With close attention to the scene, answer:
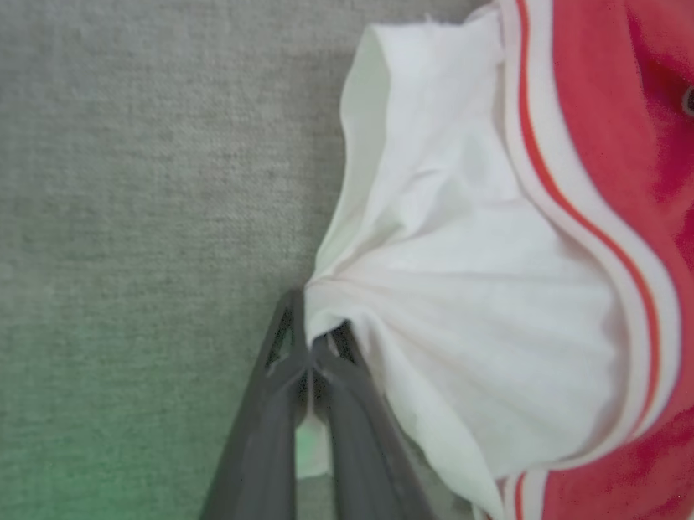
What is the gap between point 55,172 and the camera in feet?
0.282

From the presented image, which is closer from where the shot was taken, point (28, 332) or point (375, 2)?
point (28, 332)

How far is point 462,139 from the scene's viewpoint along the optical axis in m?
0.108

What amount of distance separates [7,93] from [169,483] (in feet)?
0.316

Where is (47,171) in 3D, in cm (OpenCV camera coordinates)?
(-6.7, -2.0, 8.6)

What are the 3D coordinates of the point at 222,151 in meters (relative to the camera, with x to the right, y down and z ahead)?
(-0.031, -0.027, 0.099)

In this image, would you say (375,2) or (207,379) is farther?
(375,2)

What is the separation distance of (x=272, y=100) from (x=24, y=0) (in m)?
0.061

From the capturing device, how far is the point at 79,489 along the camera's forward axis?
8.4 centimetres

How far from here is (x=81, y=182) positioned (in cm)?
8.8

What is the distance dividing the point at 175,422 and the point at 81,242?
4.7 cm

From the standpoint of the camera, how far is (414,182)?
105 mm

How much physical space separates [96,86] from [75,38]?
0.50 inches

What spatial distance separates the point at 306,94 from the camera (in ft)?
0.356

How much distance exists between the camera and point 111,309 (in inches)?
3.46

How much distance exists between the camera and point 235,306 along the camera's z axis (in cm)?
9.8

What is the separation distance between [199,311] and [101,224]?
0.029 m

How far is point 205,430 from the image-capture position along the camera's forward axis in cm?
9.4

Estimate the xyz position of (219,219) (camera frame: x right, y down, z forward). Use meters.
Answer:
(-0.031, -0.010, 0.098)

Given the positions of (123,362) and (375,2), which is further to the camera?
(375,2)
